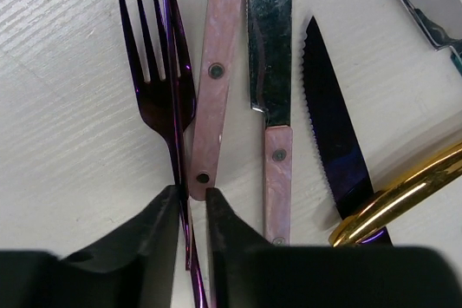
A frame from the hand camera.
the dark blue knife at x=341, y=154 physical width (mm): 16
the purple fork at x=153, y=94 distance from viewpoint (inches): 5
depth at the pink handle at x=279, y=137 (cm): 14
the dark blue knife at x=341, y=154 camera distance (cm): 15
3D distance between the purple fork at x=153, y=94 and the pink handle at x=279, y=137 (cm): 5
